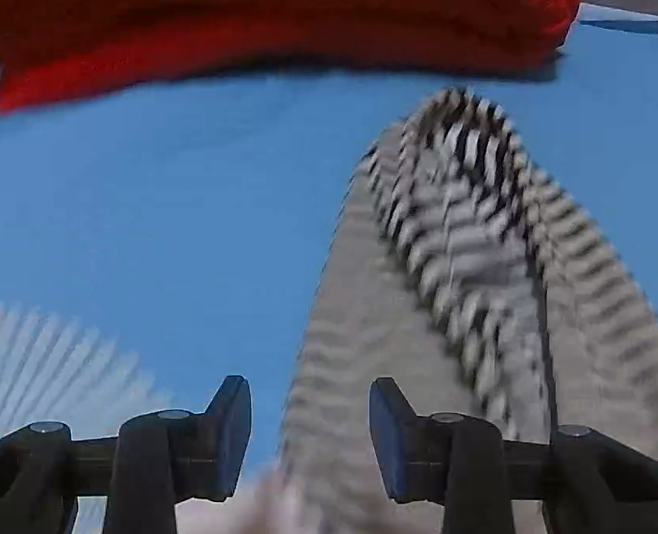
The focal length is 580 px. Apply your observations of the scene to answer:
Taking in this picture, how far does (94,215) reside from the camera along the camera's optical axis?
15.25 inches

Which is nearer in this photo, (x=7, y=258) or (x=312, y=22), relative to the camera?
(x=7, y=258)

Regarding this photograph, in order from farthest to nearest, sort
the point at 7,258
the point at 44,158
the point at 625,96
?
the point at 625,96, the point at 44,158, the point at 7,258

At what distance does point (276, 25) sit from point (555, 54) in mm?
310

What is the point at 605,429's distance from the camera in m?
0.273

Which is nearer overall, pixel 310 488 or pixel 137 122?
pixel 310 488

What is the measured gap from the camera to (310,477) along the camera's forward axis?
0.258m

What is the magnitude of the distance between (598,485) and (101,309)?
31.3 cm

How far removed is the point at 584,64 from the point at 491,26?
0.497 feet

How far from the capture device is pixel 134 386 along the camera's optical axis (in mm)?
301

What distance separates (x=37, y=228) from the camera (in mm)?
380

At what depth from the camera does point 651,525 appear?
6.2 centimetres

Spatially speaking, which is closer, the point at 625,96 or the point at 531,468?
the point at 531,468

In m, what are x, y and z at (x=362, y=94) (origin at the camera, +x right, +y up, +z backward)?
(0.029, 0.150, -0.496)

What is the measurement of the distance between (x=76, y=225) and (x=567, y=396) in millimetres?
332

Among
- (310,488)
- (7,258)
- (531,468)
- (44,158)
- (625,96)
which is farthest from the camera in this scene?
(625,96)

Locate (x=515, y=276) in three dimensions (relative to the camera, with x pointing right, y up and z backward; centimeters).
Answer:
(11.0, -0.6, -33.6)

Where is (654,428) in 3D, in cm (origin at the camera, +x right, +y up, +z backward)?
(17.3, -8.7, -26.9)

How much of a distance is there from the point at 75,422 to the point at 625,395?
29.6 cm

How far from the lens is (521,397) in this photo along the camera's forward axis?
0.283 m

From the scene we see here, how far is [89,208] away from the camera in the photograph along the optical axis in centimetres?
39.2

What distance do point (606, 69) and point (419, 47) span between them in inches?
8.86

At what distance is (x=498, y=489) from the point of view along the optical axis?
7.8 centimetres
